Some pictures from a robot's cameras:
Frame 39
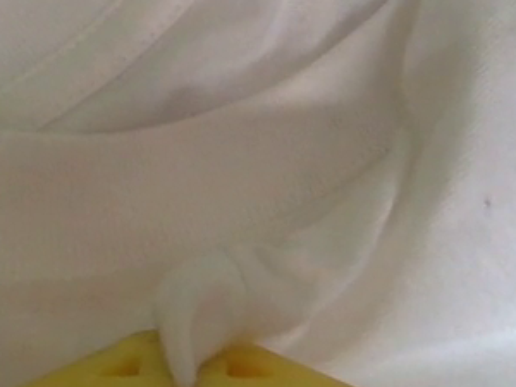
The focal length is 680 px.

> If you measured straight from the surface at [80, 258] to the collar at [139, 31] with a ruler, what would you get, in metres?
0.040 meters
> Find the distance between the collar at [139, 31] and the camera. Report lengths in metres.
0.113 meters
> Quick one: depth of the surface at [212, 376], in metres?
0.080 meters
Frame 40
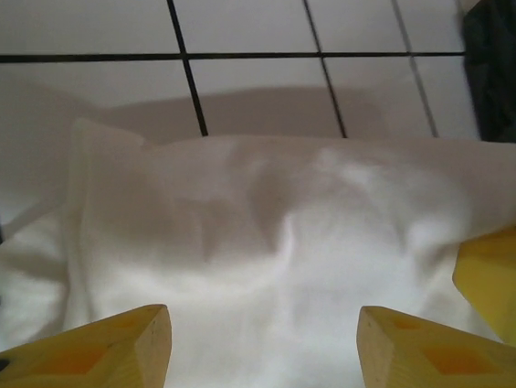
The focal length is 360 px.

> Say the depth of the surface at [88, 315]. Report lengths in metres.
0.142 meters
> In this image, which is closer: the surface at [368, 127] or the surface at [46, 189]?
the surface at [46, 189]
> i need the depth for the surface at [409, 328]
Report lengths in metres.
0.076 meters
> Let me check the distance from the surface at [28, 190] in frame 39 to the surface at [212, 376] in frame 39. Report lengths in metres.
0.050 meters
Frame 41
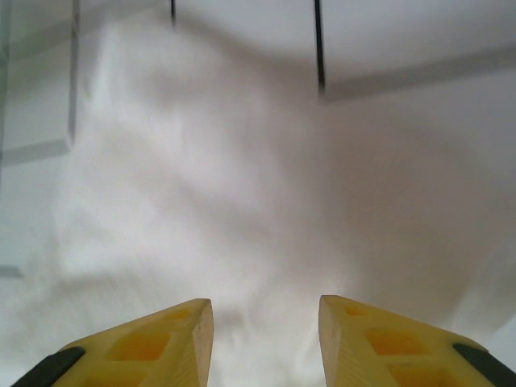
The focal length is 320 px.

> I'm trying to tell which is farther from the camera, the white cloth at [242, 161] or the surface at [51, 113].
the surface at [51, 113]
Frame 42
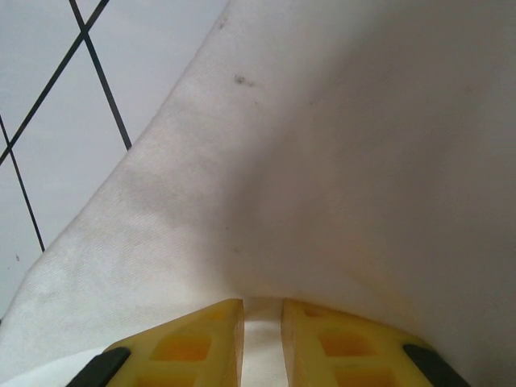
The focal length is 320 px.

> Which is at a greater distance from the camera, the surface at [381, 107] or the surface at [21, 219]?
the surface at [21, 219]
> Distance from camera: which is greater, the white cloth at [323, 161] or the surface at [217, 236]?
the surface at [217, 236]
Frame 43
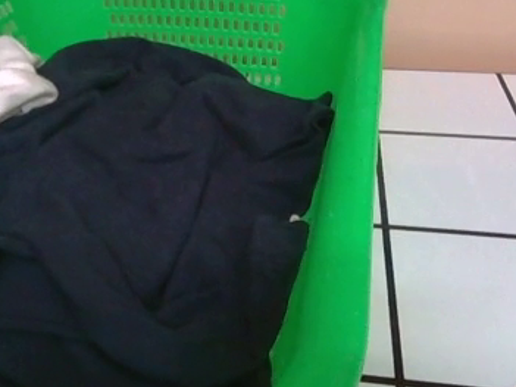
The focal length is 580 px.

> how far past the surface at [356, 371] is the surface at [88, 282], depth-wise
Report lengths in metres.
0.064 meters
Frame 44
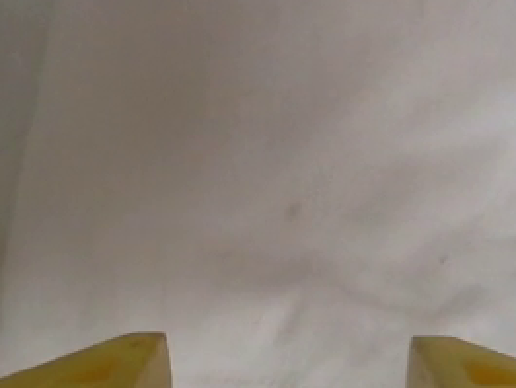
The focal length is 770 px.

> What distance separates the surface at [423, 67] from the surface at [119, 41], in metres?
0.065 meters
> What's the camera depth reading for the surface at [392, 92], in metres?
0.165 meters
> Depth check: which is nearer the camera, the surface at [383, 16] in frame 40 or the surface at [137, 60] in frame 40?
the surface at [137, 60] in frame 40
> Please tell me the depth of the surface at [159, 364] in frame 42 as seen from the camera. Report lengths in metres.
0.058 meters
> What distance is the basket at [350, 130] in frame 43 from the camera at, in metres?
0.222 meters
